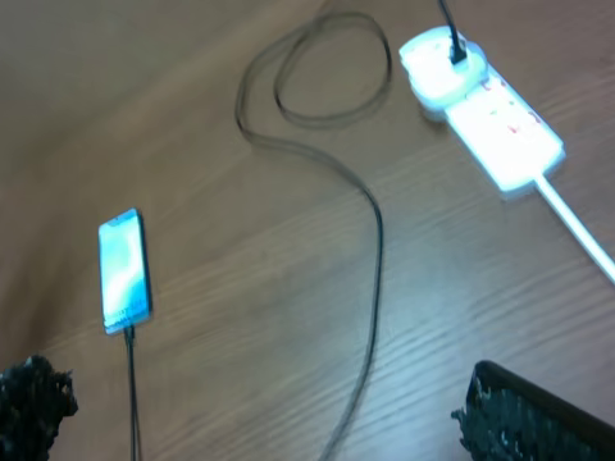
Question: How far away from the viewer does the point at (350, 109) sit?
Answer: Approx. 52 cm.

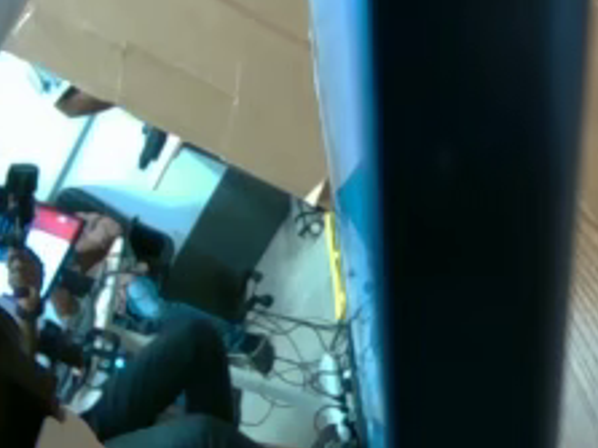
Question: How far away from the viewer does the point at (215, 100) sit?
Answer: Approx. 96 cm.

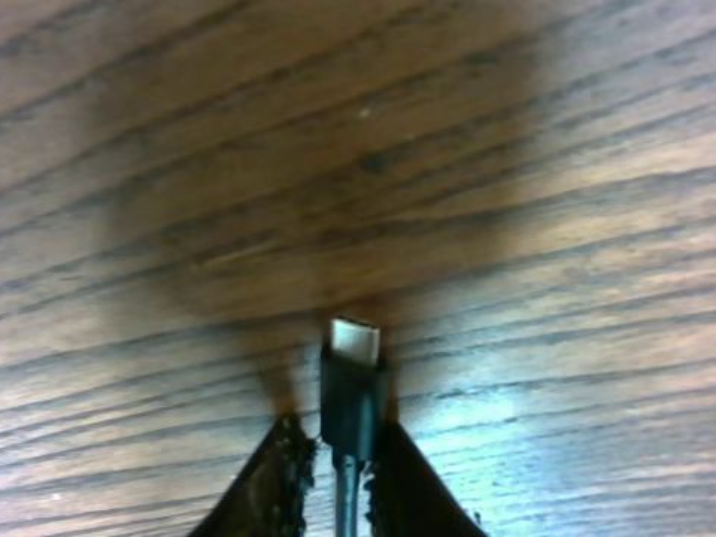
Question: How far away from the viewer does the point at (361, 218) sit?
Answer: Approx. 8 cm.

